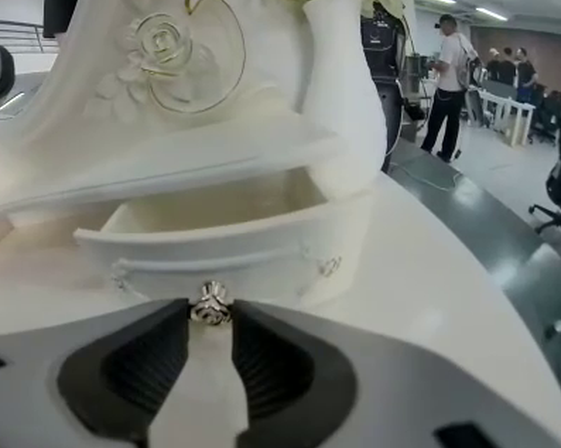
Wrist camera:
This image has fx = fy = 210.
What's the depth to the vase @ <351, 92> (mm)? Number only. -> 198
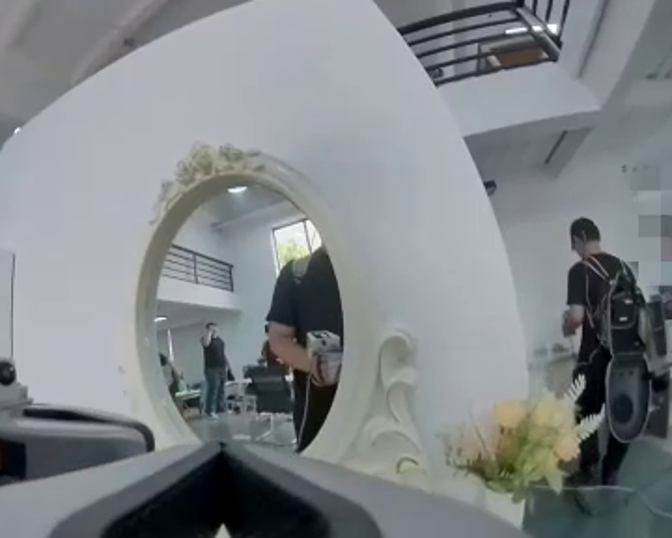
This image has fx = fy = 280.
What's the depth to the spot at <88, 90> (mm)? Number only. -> 929
